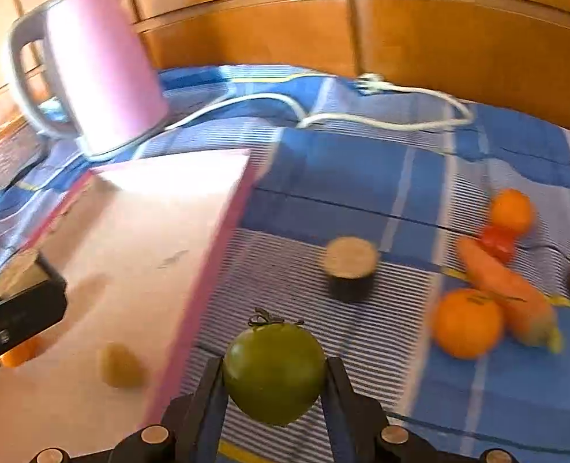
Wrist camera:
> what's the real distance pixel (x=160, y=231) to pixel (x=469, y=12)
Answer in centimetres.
The distance is about 44.8 cm.
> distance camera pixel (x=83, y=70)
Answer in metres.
Estimated at 0.355 m.
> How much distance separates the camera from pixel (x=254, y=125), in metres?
I'd say 0.371 m.
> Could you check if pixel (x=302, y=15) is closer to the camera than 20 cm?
No.
